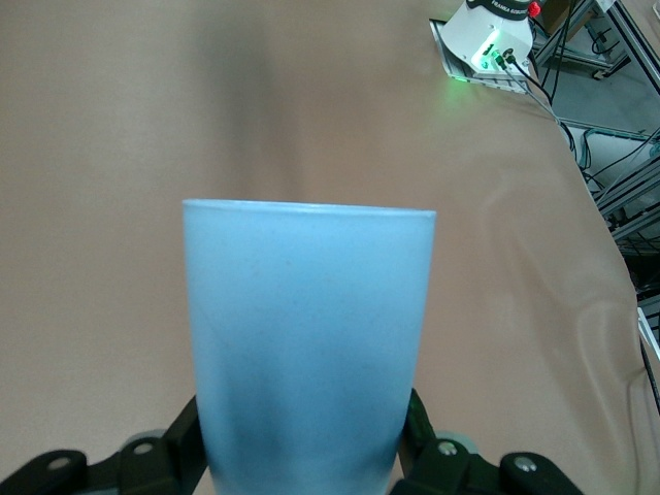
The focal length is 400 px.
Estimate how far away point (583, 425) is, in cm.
54.5
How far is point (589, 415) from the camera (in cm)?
55.5
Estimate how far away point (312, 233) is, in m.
0.089
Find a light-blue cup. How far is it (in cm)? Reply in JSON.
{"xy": [307, 293], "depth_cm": 9.3}
